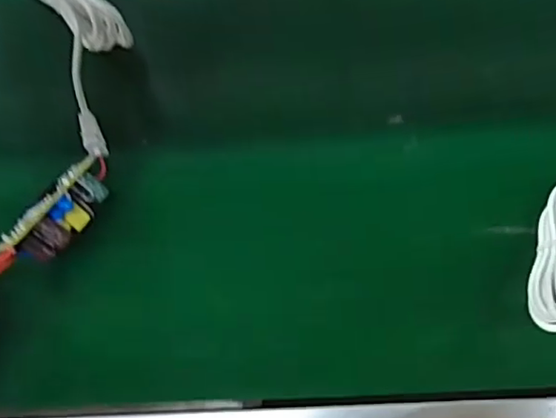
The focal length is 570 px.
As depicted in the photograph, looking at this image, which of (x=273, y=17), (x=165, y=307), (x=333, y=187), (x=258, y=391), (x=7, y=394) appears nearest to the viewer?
(x=7, y=394)

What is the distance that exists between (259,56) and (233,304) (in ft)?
1.102

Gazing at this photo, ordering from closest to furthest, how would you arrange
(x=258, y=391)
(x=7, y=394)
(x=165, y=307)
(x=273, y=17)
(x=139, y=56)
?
(x=7, y=394), (x=165, y=307), (x=258, y=391), (x=139, y=56), (x=273, y=17)

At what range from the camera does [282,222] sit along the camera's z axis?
1.617 feet

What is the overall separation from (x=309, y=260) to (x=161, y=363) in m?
0.163

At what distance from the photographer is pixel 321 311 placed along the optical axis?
497 mm

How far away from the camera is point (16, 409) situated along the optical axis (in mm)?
307

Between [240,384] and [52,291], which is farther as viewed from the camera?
[240,384]

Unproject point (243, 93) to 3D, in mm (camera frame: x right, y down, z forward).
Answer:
(-36, -127, 670)

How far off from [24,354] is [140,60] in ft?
1.165

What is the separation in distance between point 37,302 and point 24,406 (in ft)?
0.185

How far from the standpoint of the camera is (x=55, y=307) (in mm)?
330

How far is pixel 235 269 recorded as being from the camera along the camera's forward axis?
458 mm

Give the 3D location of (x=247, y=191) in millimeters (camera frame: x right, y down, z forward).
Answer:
(-23, -12, 478)

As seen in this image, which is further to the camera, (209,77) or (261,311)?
(209,77)

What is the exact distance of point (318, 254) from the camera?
505 millimetres

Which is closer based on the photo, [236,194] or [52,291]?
[52,291]

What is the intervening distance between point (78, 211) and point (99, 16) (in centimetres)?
11.7

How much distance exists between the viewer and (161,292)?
1.333ft

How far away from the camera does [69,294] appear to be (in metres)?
0.340

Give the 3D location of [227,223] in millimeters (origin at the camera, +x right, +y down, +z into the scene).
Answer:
(-39, 13, 462)

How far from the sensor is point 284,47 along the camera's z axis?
0.693 metres
